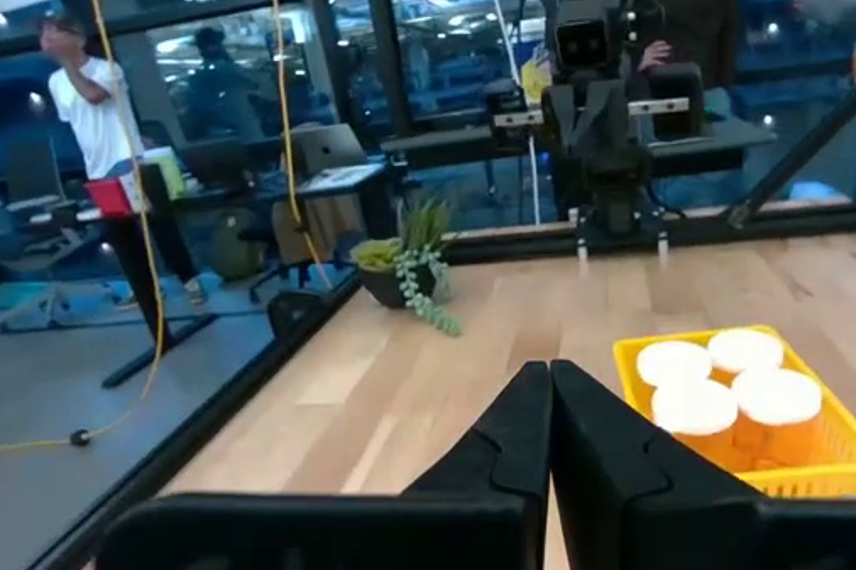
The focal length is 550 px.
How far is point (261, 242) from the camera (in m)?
3.553
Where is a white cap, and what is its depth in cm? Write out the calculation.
Position in the image: (674, 362)
Opposite edges: (636, 364), (711, 364)
Size in pixels = 711 - 636 = 75 px
True size ~ 4.7 cm
Distance from the camera = focal length * true size / size in pixels = 550 * 4.7 / 75 = 34.5 cm
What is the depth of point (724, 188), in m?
1.127
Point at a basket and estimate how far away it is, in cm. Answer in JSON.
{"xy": [846, 455], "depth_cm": 28.2}
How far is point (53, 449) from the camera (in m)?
2.122
